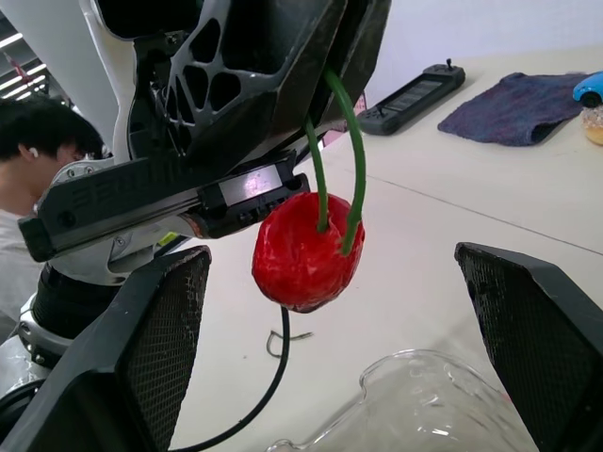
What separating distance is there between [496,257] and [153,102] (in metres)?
0.102

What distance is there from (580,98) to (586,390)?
438 mm

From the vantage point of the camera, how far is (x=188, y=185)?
100mm

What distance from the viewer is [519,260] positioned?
77 millimetres

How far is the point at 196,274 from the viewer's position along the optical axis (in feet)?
0.294

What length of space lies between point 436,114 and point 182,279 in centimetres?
62.6

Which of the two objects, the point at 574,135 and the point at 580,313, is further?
the point at 574,135

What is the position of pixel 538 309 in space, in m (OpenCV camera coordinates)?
(0.043, 0.015, 0.067)

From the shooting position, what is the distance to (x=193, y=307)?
0.279 ft

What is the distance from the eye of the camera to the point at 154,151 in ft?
0.344

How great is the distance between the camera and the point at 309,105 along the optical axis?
0.212ft

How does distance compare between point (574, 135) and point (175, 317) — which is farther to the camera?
point (574, 135)

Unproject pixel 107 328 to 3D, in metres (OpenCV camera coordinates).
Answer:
(-0.032, 0.016, 0.060)

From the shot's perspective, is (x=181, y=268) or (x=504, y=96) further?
(x=504, y=96)

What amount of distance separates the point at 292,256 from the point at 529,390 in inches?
2.08

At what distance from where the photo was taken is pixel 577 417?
0.059m

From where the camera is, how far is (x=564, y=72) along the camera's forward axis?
51.4cm

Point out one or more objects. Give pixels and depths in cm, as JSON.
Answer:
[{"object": "red cherry", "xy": [307, 252], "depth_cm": 8.0}]
